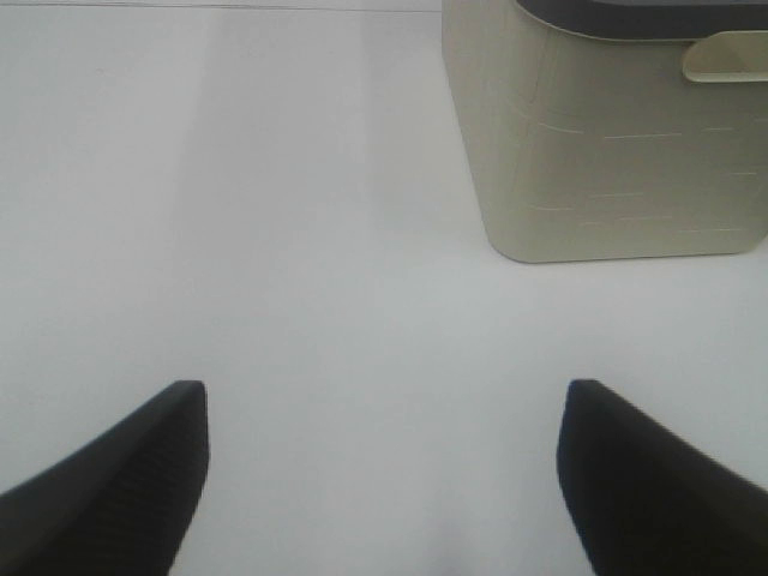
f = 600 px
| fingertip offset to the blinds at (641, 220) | Not visible. |
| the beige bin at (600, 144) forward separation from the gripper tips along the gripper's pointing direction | 0.261 m. |
